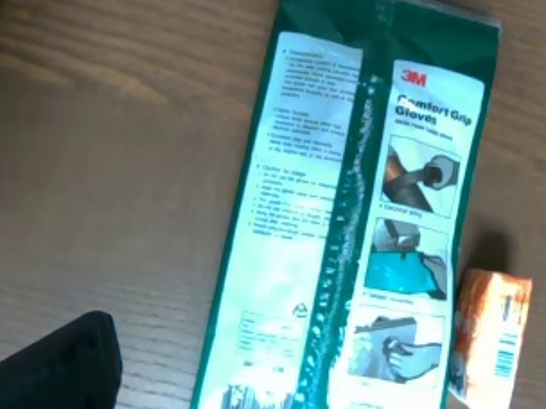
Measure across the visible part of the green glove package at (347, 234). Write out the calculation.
Physical size: about 12.8 cm
Endpoints: (234, 214), (456, 254)
Size in the image = sqrt((456 - 234)^2 + (254 - 214)^2) = 226 px
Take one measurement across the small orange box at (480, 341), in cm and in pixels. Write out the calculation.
Physical size: about 3.6 cm
Endpoints: (454, 336), (520, 349)
Size in the image = sqrt((520 - 454)^2 + (349 - 336)^2) = 67 px
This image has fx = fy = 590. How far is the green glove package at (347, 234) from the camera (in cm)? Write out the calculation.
Depth = focal length * physical size / size in the image = 590 * 12.8 / 226 = 33.4 cm
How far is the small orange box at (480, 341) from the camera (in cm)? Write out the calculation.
Depth = focal length * physical size / size in the image = 590 * 3.6 / 67 = 31.7 cm
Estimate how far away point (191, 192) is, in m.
0.36
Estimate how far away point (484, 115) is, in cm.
36.0
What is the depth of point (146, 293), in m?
0.35
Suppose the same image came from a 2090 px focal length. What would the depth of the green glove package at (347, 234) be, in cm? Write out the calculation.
Depth = focal length * physical size / size in the image = 2090 * 12.8 / 226 = 118.4 cm
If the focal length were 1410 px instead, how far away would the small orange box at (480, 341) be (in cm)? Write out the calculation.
Depth = focal length * physical size / size in the image = 1410 * 3.6 / 67 = 75.8 cm
